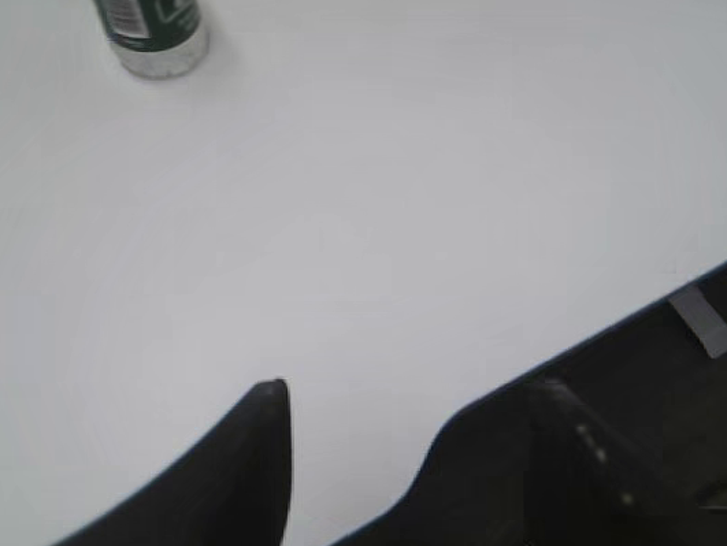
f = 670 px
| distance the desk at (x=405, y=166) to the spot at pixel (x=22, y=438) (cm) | 23.9 |
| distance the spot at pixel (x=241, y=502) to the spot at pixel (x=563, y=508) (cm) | 4.5 |
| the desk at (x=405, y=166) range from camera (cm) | 39.6 |
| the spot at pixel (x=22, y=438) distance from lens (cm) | 31.8 |
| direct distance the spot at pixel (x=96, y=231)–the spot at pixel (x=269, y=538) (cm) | 29.9 |
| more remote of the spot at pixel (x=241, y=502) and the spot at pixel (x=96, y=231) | spot at pixel (x=96, y=231) |
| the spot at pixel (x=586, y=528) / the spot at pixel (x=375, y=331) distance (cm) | 26.0 |
